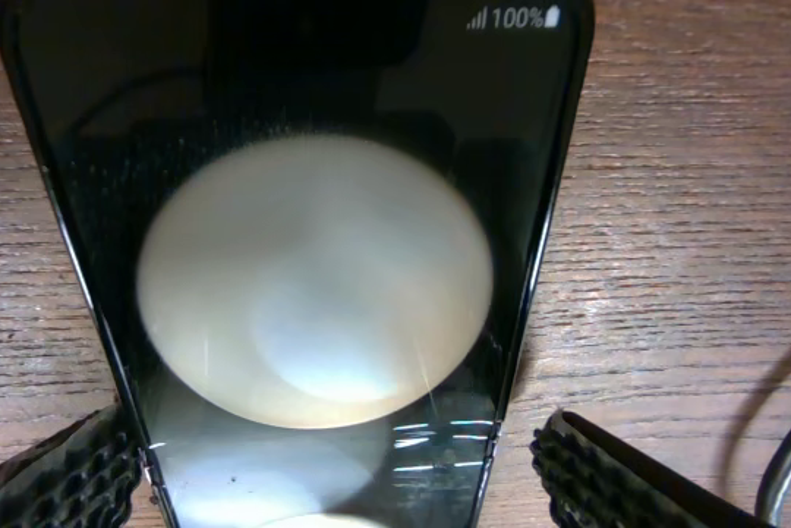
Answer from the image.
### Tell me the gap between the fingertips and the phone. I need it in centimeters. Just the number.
7.1

